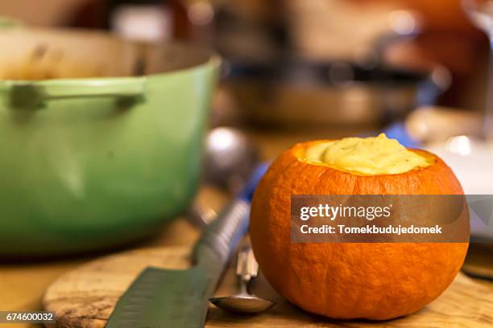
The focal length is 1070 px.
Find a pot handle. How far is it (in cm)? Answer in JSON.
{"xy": [73, 89], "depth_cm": 76.3}
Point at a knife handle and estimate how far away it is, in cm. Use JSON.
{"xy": [228, 225], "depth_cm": 87.0}
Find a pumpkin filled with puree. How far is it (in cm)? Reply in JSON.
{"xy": [353, 263], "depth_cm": 67.7}
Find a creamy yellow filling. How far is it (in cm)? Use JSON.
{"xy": [366, 156], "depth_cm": 69.2}
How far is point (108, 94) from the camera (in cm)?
77.9
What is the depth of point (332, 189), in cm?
67.7
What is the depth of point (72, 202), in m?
0.82
